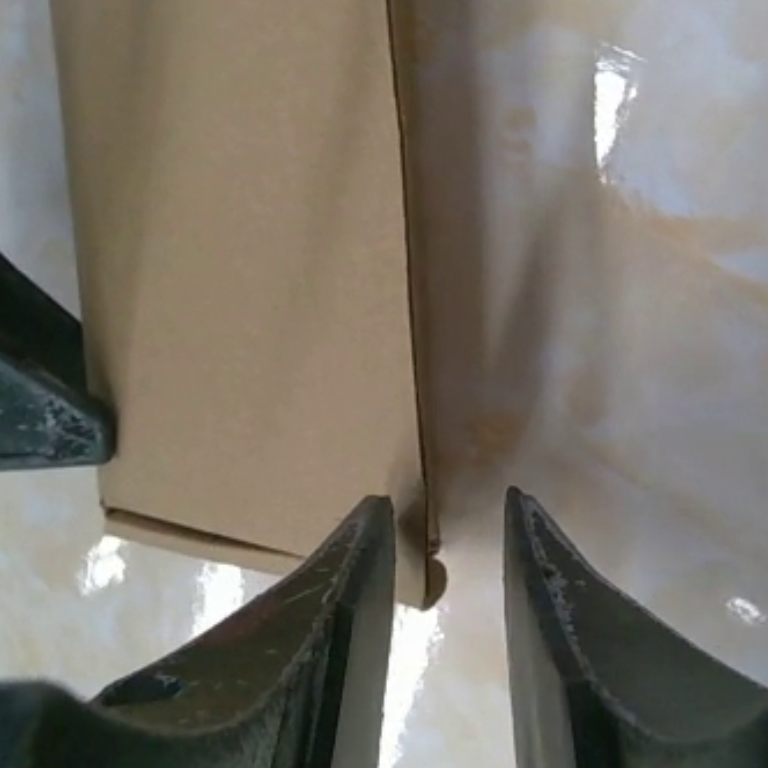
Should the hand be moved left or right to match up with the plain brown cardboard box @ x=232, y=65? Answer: Left
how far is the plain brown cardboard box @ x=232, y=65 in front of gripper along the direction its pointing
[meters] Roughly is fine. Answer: Roughly 0.07 meters
